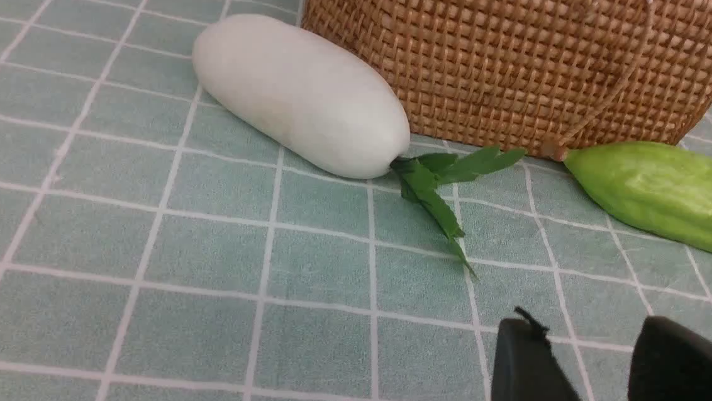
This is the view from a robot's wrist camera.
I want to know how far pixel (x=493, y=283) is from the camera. 290mm.
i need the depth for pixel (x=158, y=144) 295mm.
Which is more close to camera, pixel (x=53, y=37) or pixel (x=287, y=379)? Pixel (x=287, y=379).
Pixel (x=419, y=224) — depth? 307mm.
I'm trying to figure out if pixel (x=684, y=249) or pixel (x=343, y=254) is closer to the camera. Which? Pixel (x=343, y=254).
